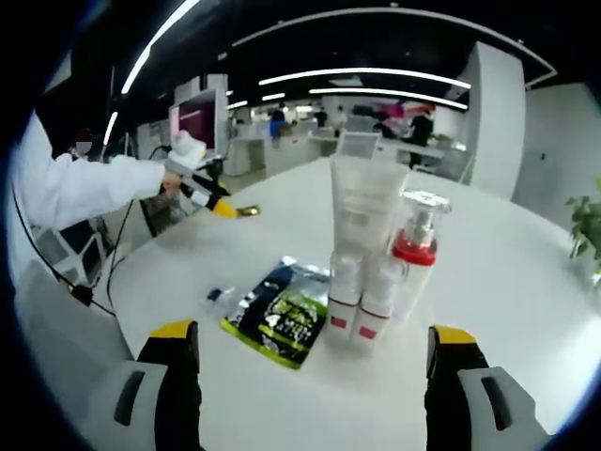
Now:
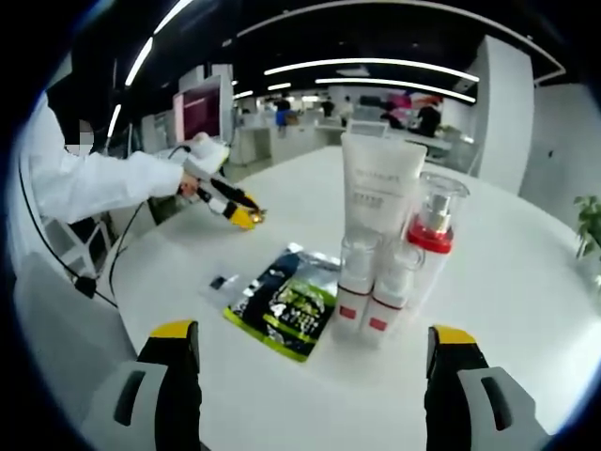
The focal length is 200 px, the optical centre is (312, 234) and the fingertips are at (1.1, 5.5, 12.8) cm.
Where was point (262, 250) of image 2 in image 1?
[257, 262]
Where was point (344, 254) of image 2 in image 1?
[333, 268]
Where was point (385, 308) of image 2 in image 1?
[373, 318]
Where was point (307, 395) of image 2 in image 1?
[302, 400]
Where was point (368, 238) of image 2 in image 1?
[356, 252]
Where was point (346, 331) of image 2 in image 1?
[338, 339]
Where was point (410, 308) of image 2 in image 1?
[398, 317]
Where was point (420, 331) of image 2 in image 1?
[408, 338]
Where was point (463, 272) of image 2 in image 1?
[454, 276]
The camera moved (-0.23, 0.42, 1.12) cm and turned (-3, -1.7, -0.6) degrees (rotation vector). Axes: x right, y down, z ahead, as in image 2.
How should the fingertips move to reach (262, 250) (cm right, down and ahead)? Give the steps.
In image 1: (257, 262)
Lens distortion: small
With the camera's turn undone = (257, 262) rotated by (3, 1.7, 0.6) degrees = (263, 251)
Parallax in x = 263 - 262 = 1 px, too small to triangulate
Depth ≈ 31.8 cm
Right of the camera ≈ -8.2 cm
Down from the camera ≈ 2.6 cm
Offset = (right, down, depth) - fingertips = (-8.2, 2.6, 31.8) - (1.1, 5.5, 12.8) = (-9.3, -2.9, 19.0) cm
Between the fingers? no
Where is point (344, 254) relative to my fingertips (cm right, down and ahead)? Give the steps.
In image 1: (333, 268)
Lens distortion: small
With the camera's turn undone = (333, 268) rotated by (3, 1.7, 0.6) degrees = (339, 258)
Parallax in x = 339 - 344 = -5 px, too small to triangulate
Depth ≈ 14.4 cm
Right of the camera = (x - centre x) × depth / focal length = (344 - 312) × 14.4 / 200 = 2.3 cm
Down from the camera = (y - centre y) × depth / focal length = (254 - 234) × 14.4 / 200 = 1.4 cm
Offset = (right, down, depth) - fingertips = (2.3, 1.4, 14.4) - (1.1, 5.5, 12.8) = (1.2, -4.1, 1.6) cm
Between the fingers? no
